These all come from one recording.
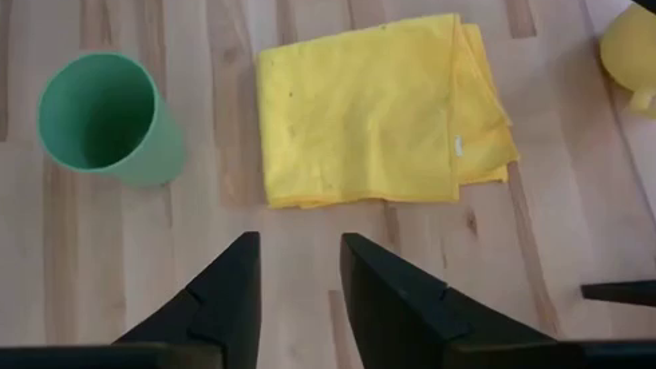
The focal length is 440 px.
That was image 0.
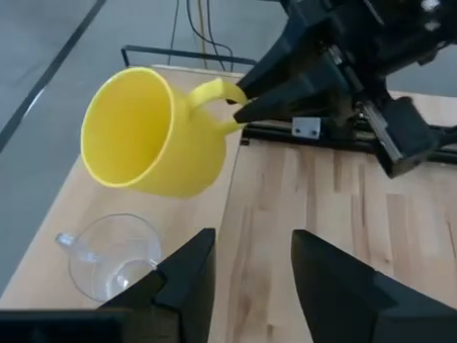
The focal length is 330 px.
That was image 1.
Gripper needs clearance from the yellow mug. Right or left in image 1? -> Right.
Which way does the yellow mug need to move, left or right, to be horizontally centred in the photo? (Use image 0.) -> Left.
